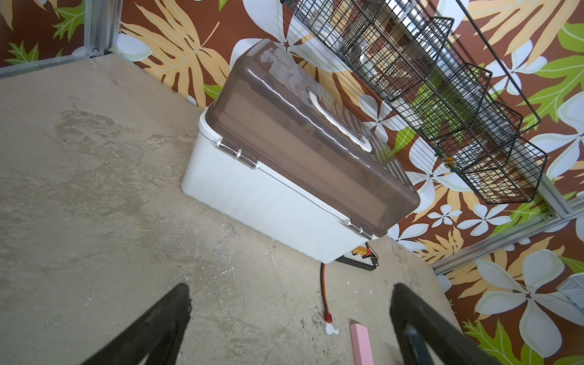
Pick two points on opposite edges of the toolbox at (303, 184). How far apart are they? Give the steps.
Real span: about 30.2 cm
Opposite edges: (214, 102), (365, 241)
Span in pixels = sqrt((365 - 214)^2 + (241 - 102)^2) = 205 px
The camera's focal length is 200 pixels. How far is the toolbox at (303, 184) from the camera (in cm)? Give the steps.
Distance = focal length * real span / span in pixels = 200 * 30.2 / 205 = 29.5 cm
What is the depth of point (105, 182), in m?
0.268
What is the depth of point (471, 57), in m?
0.407
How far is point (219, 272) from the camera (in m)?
0.289
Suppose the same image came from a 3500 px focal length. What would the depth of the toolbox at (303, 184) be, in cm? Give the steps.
Distance = focal length * real span / span in pixels = 3500 * 30.2 / 205 = 515.6 cm
